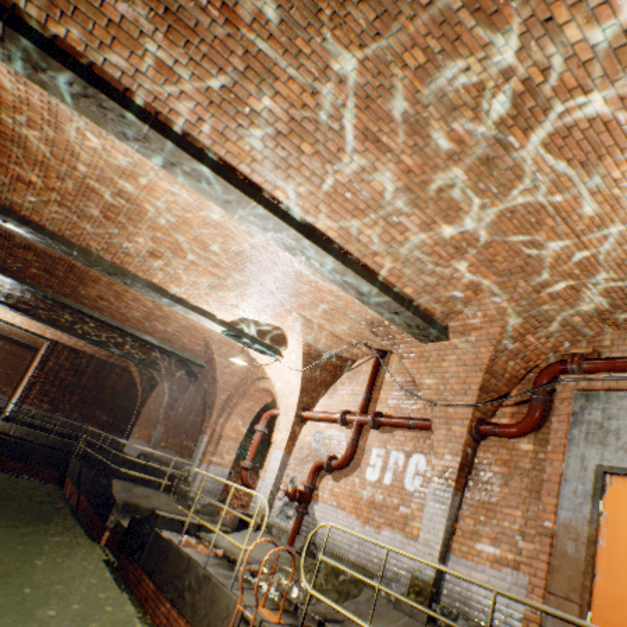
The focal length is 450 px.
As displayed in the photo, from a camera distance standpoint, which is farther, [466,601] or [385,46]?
[466,601]

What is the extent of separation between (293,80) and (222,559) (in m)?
7.71

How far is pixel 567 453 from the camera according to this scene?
5453 mm

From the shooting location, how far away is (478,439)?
657 cm

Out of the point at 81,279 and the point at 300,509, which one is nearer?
the point at 300,509

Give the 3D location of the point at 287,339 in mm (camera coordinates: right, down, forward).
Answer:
(-559, 620, 10215)

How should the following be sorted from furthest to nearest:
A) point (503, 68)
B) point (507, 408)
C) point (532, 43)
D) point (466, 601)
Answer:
point (507, 408) → point (466, 601) → point (503, 68) → point (532, 43)

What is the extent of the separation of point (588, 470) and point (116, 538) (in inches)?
431

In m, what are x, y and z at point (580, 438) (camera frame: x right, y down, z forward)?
(3.44, 1.61, 5.43)

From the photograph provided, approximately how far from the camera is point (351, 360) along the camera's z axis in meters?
10.3

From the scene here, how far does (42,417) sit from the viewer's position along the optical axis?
67.7 feet

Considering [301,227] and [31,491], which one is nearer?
[301,227]

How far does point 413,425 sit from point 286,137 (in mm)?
5321

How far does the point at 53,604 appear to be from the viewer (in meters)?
12.0

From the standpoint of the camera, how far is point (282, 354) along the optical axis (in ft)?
35.4

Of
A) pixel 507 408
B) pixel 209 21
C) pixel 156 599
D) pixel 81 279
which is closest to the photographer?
pixel 209 21

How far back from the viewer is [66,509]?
15901mm

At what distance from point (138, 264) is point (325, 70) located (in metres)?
6.18

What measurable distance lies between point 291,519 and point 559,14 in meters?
9.31

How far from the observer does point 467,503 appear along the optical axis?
20.7 ft

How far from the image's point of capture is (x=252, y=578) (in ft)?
23.1

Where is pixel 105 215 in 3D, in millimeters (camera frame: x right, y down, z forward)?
(-3438, -1602, 7810)

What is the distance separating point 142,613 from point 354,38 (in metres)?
9.05
